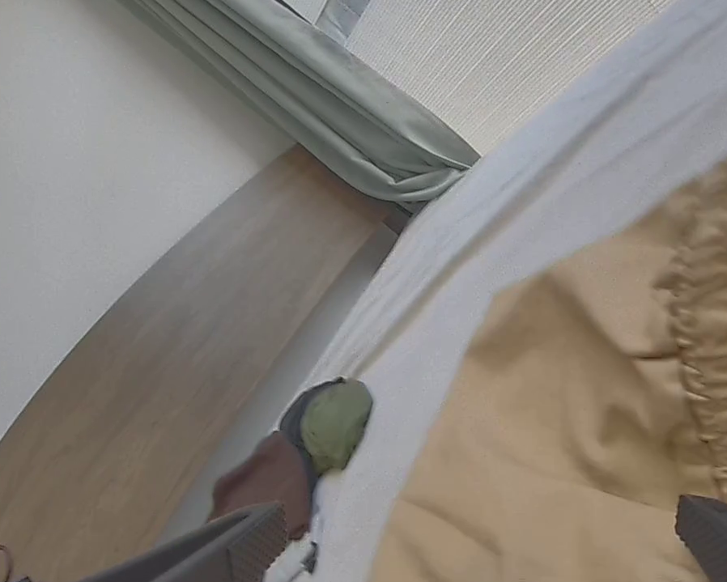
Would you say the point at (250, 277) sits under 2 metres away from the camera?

yep

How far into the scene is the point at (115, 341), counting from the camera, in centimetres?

94.9 centimetres

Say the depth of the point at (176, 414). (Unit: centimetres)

92.7 centimetres

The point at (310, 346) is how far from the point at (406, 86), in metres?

0.826 metres

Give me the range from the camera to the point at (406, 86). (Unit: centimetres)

123.0 centimetres

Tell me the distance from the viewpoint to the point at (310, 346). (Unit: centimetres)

112.9 centimetres

